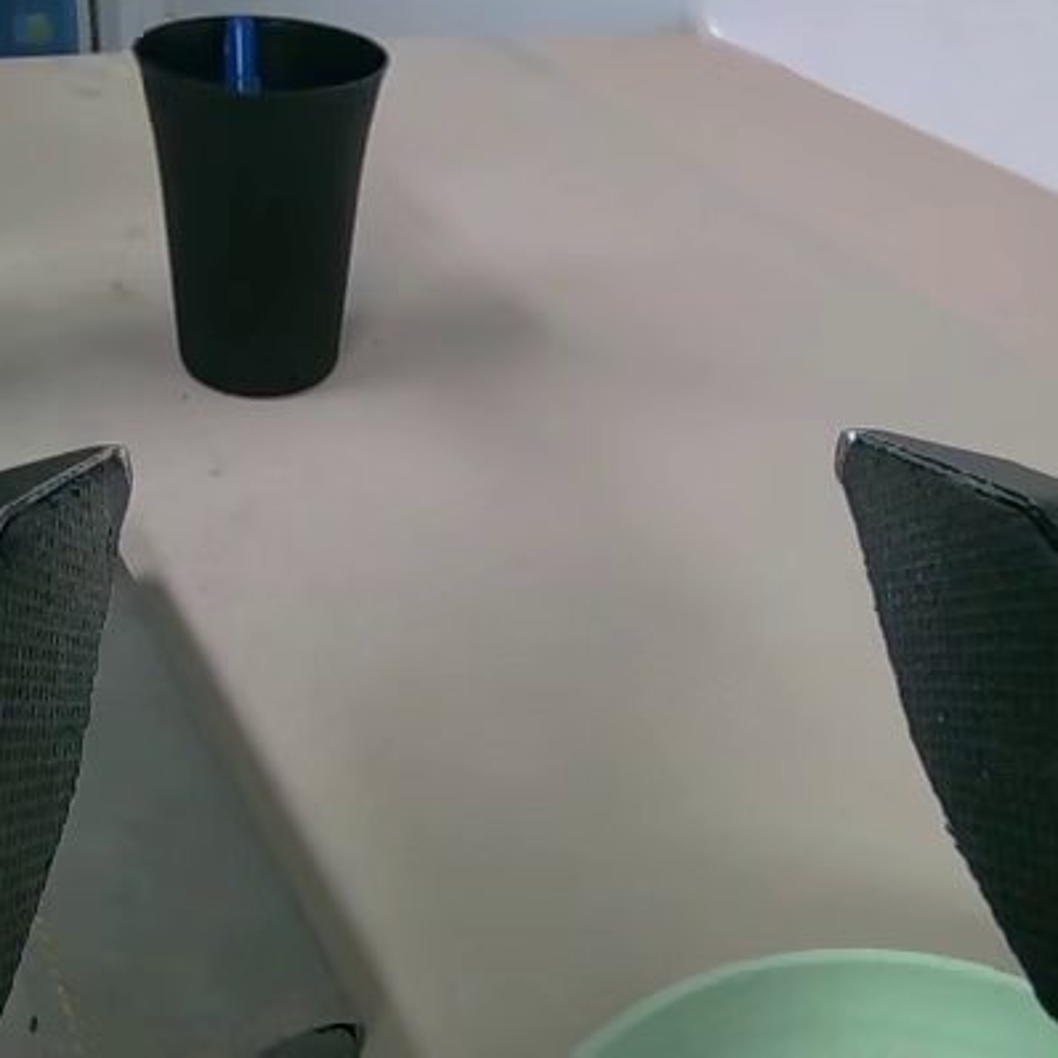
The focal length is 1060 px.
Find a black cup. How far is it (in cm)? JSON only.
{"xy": [259, 213], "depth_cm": 32.9}
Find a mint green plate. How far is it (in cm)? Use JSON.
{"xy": [814, 1003], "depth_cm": 19.2}
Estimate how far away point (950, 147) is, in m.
0.641
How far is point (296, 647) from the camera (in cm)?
27.6
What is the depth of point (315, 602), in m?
0.290
